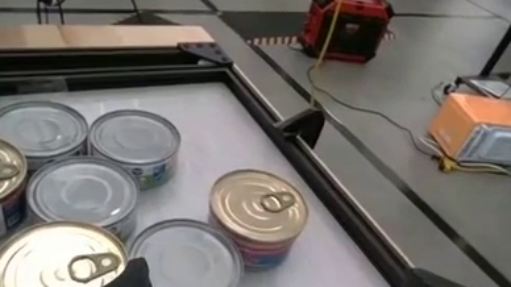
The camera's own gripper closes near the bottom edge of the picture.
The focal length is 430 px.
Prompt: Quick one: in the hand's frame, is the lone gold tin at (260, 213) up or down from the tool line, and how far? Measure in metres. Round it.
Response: down 0.07

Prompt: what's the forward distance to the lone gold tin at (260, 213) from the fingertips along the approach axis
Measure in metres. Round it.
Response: 0.24

